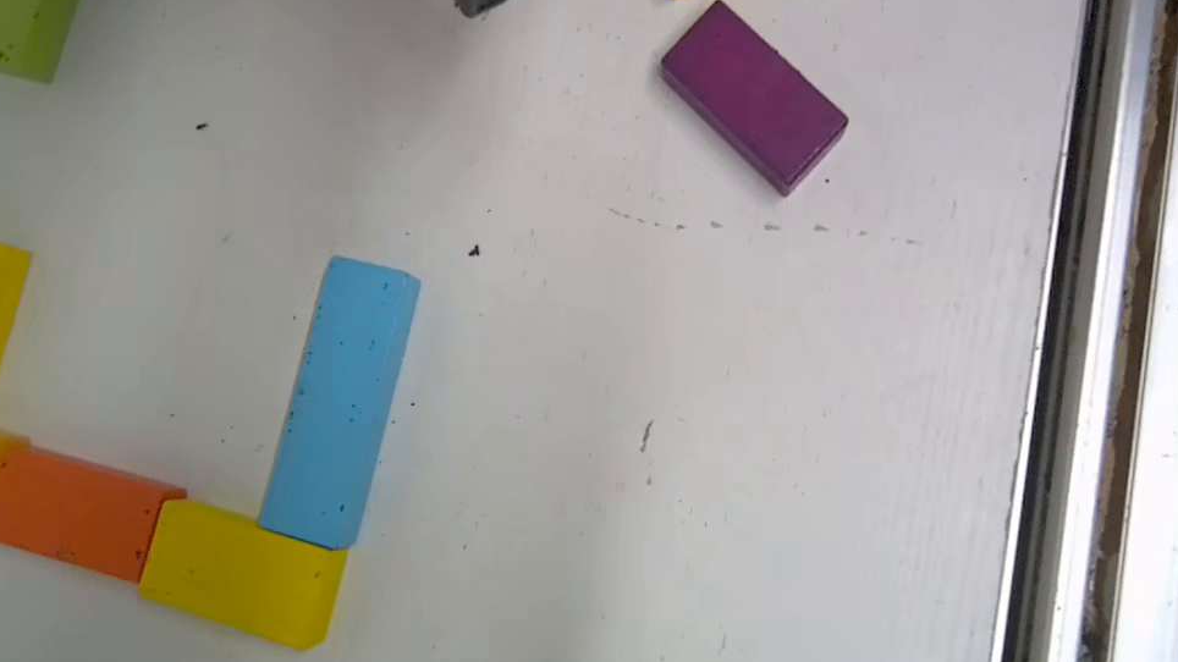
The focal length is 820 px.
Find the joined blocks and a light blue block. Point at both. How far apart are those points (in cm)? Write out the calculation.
Joined blocks: at (78, 511), depth ≈ 27.4 cm
Light blue block: at (341, 404), depth ≈ 26.9 cm
Offset in the image plane ≈ 9.5 cm
Depth offset = 27.4 − 26.9 = 0.5 cm
Total distance = √(offset in the image plane² + depth offset²) = √(9.5² + 0.5²) = 9.5 cm
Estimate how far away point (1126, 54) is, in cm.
27.2
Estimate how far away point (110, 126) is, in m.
0.31
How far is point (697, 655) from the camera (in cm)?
26.1
